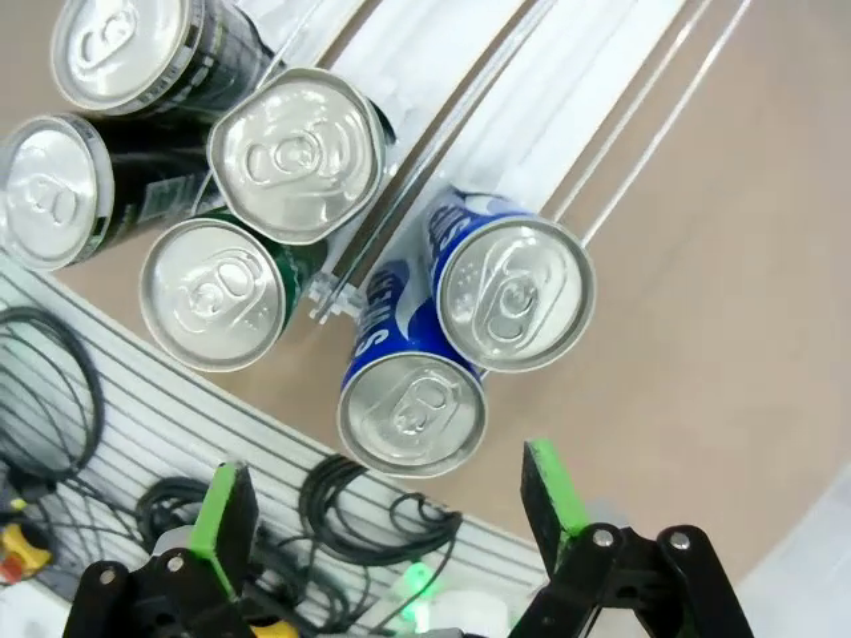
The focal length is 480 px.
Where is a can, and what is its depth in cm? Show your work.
Position in the image: (412, 412)
Edges: (353, 354), (481, 387)
Size in the image = √((481 − 353)² + (387 − 354)²) = 132 px
Real size ≈ 4.5 cm
Depth = focal length × real size ÷ size in the image = 480 × 4.5 ÷ 132 = 16.4 cm
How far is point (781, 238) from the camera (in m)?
0.293
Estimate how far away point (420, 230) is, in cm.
27.2
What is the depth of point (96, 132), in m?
0.120
